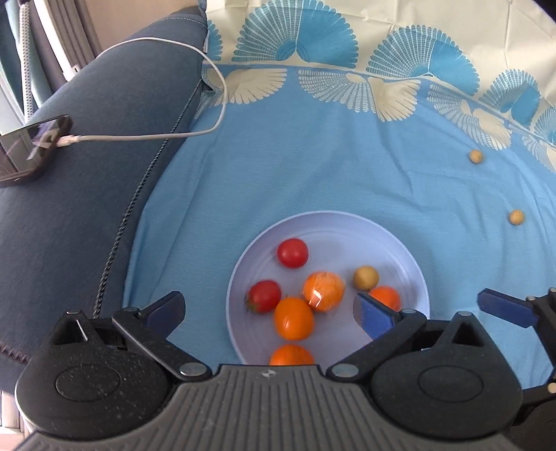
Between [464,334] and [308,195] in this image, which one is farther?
[308,195]

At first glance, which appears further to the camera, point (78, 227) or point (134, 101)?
point (134, 101)

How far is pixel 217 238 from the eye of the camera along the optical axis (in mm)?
286

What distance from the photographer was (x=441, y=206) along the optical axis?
30.3cm

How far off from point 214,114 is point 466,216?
0.432 meters

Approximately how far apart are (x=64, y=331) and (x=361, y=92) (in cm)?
52.7

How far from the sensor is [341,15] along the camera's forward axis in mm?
371

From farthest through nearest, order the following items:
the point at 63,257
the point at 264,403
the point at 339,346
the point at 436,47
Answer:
the point at 436,47, the point at 339,346, the point at 63,257, the point at 264,403

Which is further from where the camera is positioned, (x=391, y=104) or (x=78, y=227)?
(x=391, y=104)

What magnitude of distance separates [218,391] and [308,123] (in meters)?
0.403

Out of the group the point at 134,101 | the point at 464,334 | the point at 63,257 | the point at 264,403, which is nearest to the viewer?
the point at 264,403

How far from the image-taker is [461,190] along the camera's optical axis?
12.45 inches

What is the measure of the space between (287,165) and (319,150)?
55mm

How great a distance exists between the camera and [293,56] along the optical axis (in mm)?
452

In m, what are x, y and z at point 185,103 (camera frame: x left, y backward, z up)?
(0.142, -0.376, 0.214)

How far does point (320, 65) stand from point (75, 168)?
493mm

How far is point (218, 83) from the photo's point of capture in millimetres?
451

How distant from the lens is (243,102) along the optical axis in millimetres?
427

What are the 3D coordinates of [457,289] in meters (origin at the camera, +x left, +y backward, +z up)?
(-0.219, -0.241, -0.067)

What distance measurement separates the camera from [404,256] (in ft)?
0.807

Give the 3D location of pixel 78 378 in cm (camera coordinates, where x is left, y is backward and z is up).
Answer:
(5.0, -4.5, -3.8)

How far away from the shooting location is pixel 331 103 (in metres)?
0.411

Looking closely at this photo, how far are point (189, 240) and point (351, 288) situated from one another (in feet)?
0.605
